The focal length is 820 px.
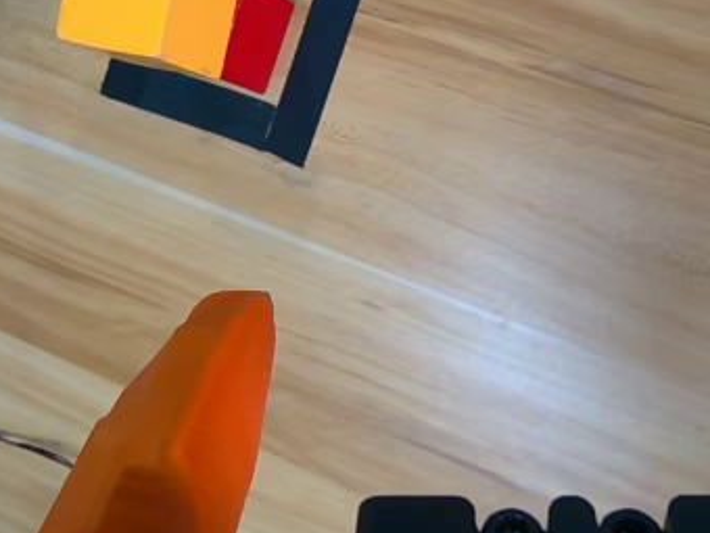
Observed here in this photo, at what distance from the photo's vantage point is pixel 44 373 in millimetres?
396

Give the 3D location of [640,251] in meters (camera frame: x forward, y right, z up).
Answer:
(0.301, 0.109, 0.006)

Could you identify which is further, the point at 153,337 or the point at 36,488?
the point at 36,488

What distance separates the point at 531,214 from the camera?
0.315 metres

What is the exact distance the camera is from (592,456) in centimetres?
31.1

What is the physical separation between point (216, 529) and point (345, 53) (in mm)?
258

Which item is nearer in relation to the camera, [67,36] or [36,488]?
[67,36]

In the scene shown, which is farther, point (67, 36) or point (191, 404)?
point (67, 36)

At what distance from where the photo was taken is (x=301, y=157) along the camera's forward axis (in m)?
0.348

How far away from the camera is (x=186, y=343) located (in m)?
0.123

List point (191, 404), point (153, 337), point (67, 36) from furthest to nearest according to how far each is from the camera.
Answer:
point (153, 337), point (67, 36), point (191, 404)

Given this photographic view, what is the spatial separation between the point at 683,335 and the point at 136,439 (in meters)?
0.245

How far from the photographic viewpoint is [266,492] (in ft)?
1.183

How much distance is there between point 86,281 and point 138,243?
3.2 cm

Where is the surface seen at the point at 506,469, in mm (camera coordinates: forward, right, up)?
(324, 61, -81)

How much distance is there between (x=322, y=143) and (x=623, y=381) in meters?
0.155

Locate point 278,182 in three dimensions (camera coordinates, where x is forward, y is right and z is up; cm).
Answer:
(35.2, -3.1, 3.5)

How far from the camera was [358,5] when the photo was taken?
1.104 feet

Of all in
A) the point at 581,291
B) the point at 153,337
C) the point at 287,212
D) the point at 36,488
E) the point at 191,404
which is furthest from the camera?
the point at 36,488

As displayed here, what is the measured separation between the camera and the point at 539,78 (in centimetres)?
31.2

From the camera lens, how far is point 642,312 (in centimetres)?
30.2

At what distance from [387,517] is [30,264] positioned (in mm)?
348
